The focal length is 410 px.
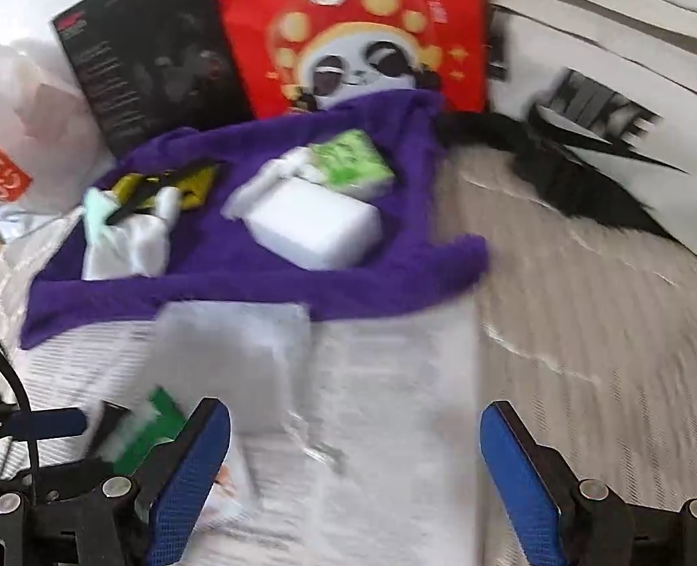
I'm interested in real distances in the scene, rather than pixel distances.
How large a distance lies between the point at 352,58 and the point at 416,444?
1.023 ft

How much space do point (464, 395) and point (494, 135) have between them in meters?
0.25

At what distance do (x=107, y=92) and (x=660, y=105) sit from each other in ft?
1.71

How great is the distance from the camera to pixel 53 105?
0.36 meters

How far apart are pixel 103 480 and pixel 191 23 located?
0.38 meters

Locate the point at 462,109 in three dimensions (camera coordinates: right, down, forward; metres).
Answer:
(0.105, -0.163, 0.346)

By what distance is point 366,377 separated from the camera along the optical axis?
217mm

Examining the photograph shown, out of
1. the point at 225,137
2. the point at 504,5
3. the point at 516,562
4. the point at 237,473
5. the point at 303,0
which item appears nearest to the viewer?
the point at 516,562

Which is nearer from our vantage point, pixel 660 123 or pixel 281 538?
pixel 281 538

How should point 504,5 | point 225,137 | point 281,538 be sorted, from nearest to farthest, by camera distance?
point 281,538, point 504,5, point 225,137

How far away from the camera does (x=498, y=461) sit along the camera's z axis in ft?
0.31

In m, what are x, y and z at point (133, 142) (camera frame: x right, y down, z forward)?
(-0.260, -0.172, 0.426)

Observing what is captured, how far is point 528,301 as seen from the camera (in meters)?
0.23

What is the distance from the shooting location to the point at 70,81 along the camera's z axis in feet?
1.28

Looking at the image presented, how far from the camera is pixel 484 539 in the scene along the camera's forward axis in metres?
0.15

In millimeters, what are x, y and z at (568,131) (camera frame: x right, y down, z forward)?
(168, -118, 265)

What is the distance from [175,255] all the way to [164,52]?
0.22m

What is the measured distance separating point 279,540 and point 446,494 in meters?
0.08

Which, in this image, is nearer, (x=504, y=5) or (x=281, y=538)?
(x=281, y=538)

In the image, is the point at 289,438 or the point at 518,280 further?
the point at 518,280

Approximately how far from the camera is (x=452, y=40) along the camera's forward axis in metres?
0.30

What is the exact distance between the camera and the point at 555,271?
242 mm

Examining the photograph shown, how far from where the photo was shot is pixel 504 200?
0.29 metres
